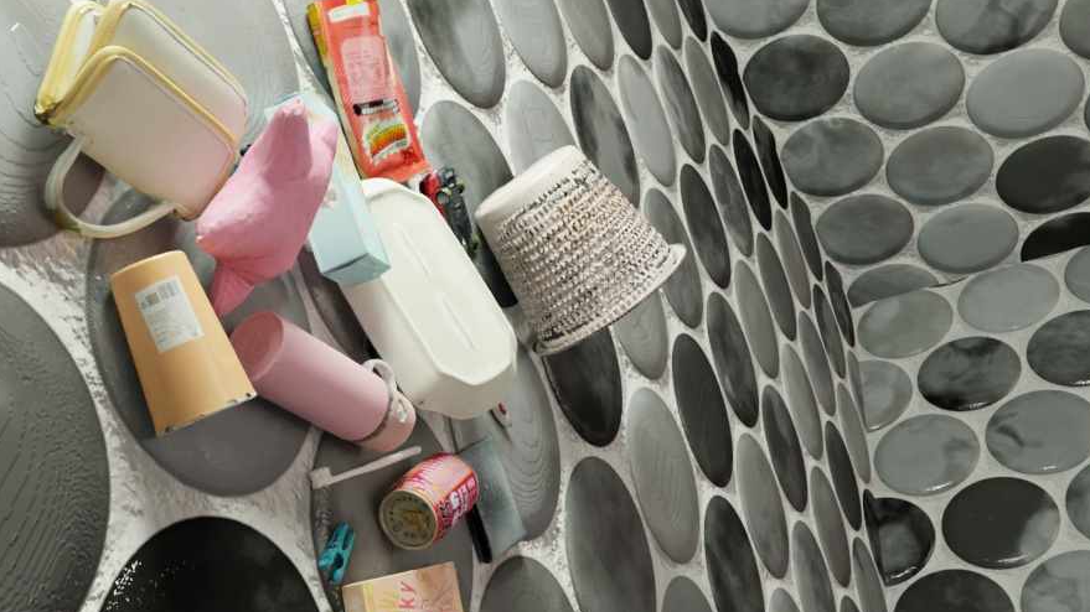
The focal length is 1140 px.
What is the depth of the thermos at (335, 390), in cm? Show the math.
Edge pixels: (230, 341), (415, 423)
Real size across the view ≈ 17.6 cm
Size in the image = √((415 − 230)² + (423 − 341)²) = 202 px
Depth = focal length × real size / size in the image = 1140 × 17.6 / 202 = 99.3 cm
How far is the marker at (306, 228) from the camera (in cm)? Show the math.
Edge pixels: (249, 147), (299, 250)
Real size across the view ≈ 10.5 cm
Size in the image = √((299 − 249)² + (250 − 147)²) = 114 px
Depth = focal length × real size / size in the image = 1140 × 10.5 / 114 = 105.0 cm
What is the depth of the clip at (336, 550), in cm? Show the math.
Edge pixels: (349, 523), (327, 580)
Real size across the view ≈ 5.2 cm
Size in the image = √((349 − 327)² + (580 − 523)²) = 61 px
Depth = focal length × real size / size in the image = 1140 × 5.2 / 61 = 97.2 cm
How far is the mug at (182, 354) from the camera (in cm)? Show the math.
Edge pixels: (144, 260), (207, 417)
Real size across the view ≈ 12.5 cm
Size in the image = √((207 − 144)² + (417 − 260)²) = 169 px
Depth = focal length × real size / size in the image = 1140 × 12.5 / 169 = 84.3 cm
